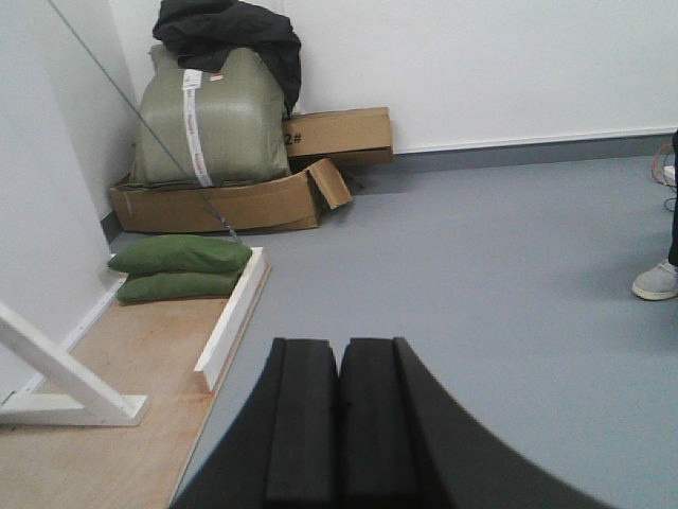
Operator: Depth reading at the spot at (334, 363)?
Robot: 0.13 m
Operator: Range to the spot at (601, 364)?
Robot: 1.35 m
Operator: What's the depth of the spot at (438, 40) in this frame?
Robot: 2.32 m
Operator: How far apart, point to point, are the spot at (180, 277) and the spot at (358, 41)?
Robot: 1.33 m
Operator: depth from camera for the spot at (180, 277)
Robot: 1.79 m
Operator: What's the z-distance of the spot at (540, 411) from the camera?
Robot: 1.24 m
